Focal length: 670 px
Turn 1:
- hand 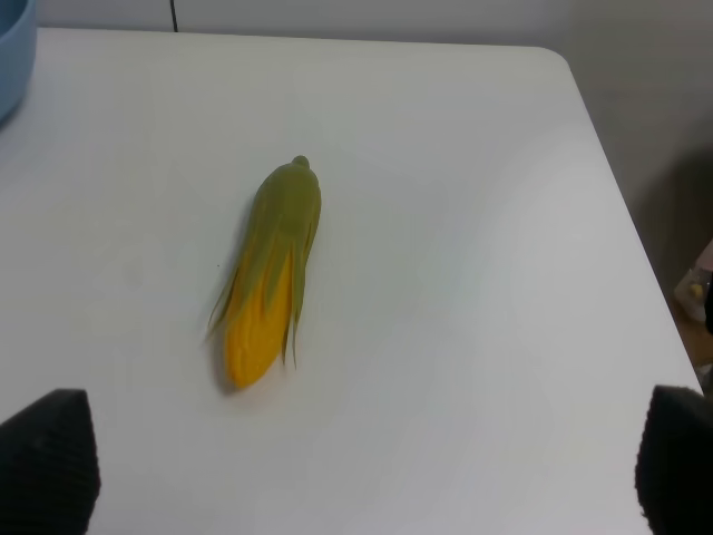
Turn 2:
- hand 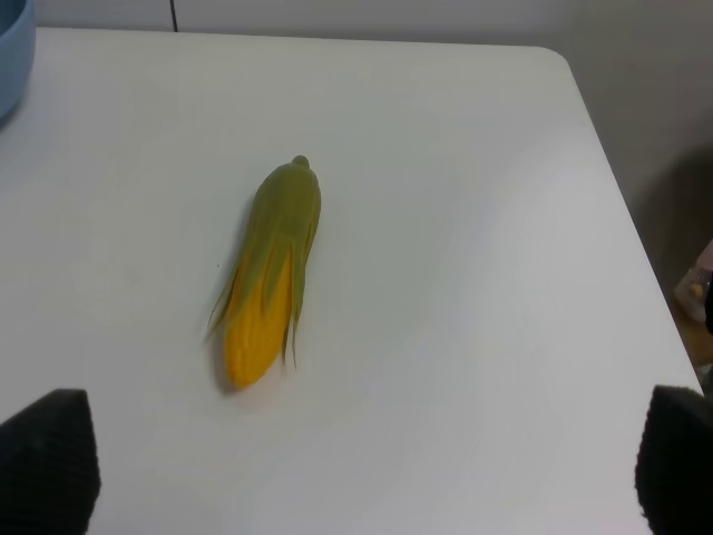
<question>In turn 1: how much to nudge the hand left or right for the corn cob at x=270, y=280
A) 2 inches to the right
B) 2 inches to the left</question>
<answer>B) 2 inches to the left</answer>
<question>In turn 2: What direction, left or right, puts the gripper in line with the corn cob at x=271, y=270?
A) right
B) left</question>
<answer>B) left</answer>
